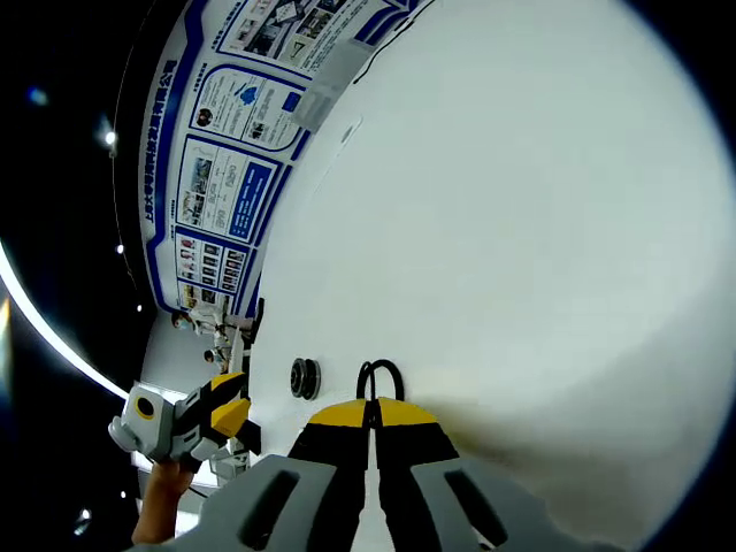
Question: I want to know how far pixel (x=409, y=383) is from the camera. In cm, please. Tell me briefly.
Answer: Somewhere near 12.3 cm.

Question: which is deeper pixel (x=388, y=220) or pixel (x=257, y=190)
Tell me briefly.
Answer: Pixel (x=257, y=190), it's more distant.

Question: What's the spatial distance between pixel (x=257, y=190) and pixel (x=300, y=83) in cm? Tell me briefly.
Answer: That's roughly 115.1 cm.

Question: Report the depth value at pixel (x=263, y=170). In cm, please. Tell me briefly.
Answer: I'd say 197.4 cm.

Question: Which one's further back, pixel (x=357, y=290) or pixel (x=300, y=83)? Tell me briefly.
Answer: Pixel (x=300, y=83) is more distant.

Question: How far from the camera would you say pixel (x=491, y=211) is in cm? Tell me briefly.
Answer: Maybe 10.5 cm.

